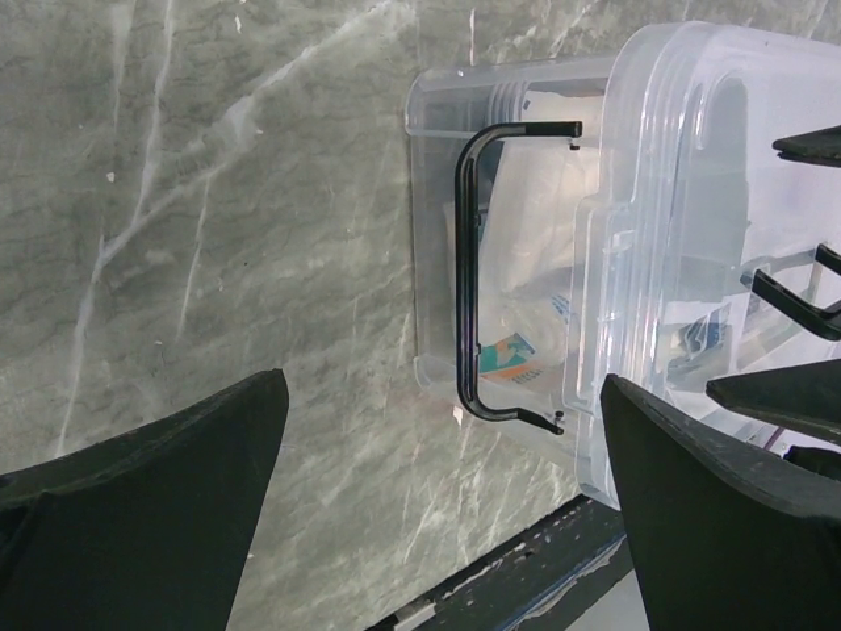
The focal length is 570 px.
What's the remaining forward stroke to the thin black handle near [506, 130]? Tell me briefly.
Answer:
Close to 8.6cm.
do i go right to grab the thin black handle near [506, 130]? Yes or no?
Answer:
yes
